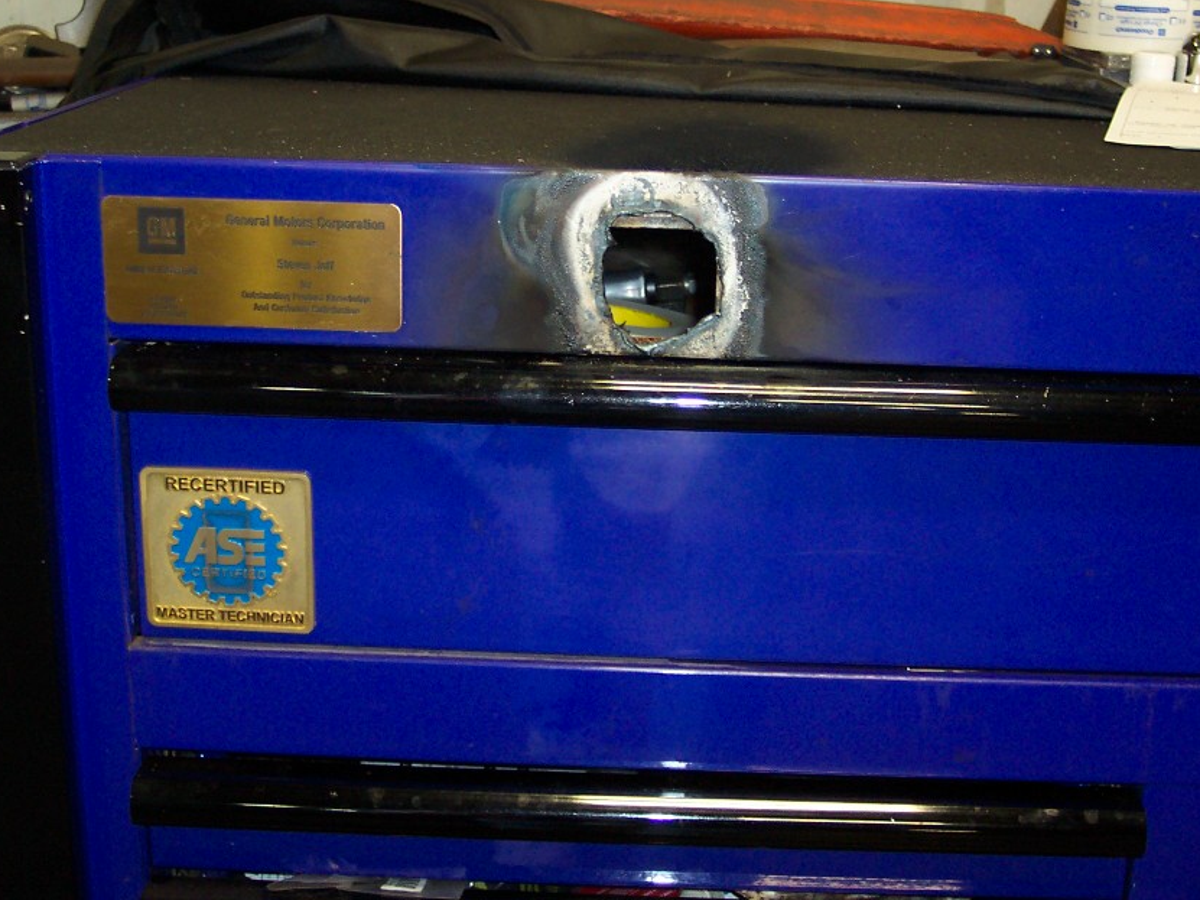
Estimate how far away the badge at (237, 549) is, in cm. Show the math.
Edge pixels: (142, 549), (313, 549)
True size ≈ 6.2 cm
Size in the image = 313 - 142 = 171 px
Focal length ≈ 1640 px
Distance = focal length × true size / size in the image = 1640 × 6.2 / 171 = 59.5 cm
